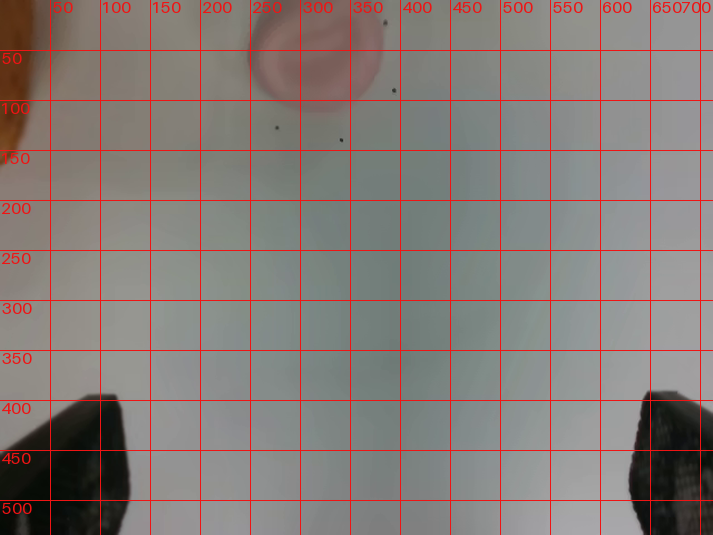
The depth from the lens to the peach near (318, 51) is 37cm.
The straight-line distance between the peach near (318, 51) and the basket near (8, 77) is 18cm.
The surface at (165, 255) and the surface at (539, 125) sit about 26cm from each other.
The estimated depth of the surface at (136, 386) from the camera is 35cm.
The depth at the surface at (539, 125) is 36cm.
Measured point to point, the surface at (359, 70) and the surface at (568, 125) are 14cm apart.
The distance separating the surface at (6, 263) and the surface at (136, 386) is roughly 12cm.
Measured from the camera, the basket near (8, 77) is 31cm away.
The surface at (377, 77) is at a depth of 37cm.
